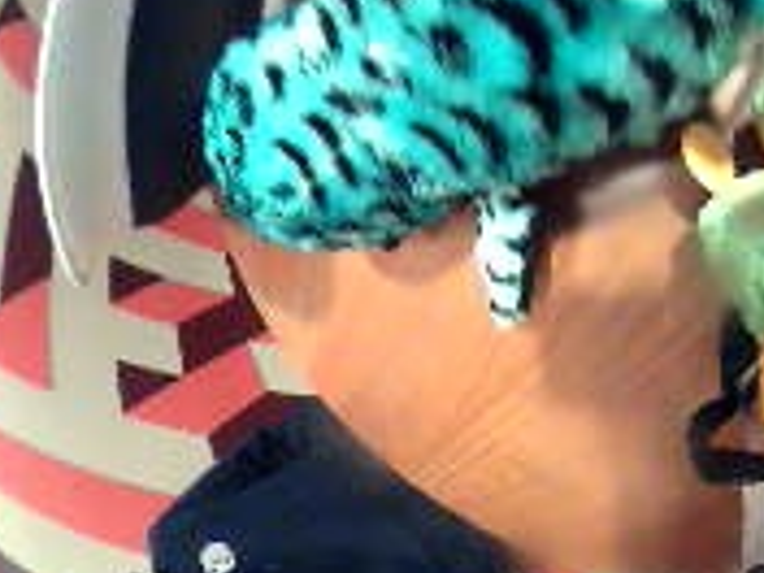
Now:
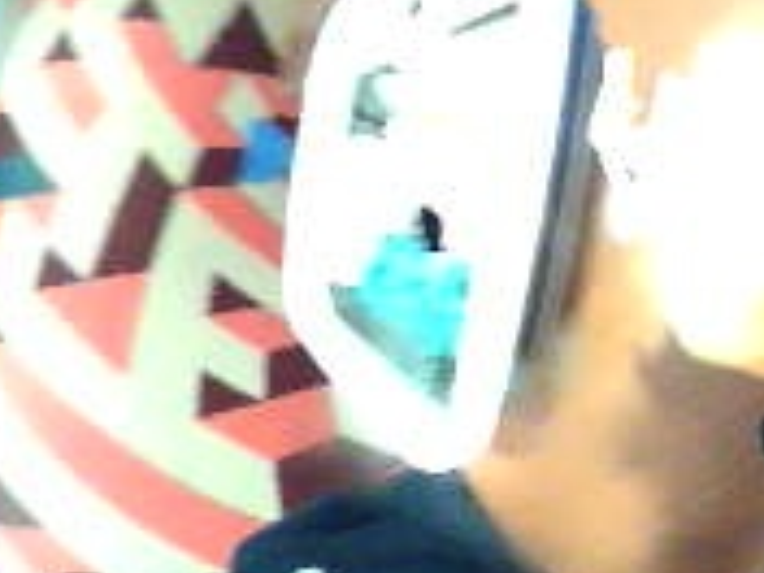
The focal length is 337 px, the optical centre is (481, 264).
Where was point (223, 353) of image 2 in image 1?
[136, 339]
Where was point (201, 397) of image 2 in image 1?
[124, 390]
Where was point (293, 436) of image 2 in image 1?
[220, 405]
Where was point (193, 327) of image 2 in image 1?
[102, 320]
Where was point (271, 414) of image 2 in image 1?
[193, 388]
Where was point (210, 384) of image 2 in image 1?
[129, 374]
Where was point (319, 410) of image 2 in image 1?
[240, 371]
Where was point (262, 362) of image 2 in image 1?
[174, 336]
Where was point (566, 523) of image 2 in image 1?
[403, 403]
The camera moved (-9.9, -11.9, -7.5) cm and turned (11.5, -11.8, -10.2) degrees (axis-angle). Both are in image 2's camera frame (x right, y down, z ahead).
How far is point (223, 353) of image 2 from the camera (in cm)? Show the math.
In image 1: (136, 339)
Lens distortion: too large to triangulate
Estimated depth ≈ 120.4 cm
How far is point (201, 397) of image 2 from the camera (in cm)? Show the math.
In image 1: (124, 390)
Lens distortion: too large to triangulate
Estimated depth ≈ 100.8 cm
